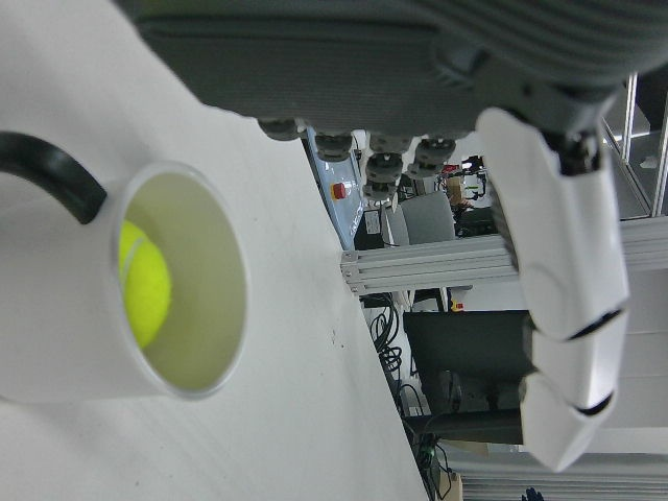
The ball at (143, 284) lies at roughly 0.22 m from the camera.
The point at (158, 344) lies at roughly 0.24 m from the camera.
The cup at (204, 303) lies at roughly 0.25 m from the camera.
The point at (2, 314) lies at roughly 0.17 m from the camera.
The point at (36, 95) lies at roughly 0.24 m from the camera.
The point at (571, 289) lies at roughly 0.08 m from the camera.
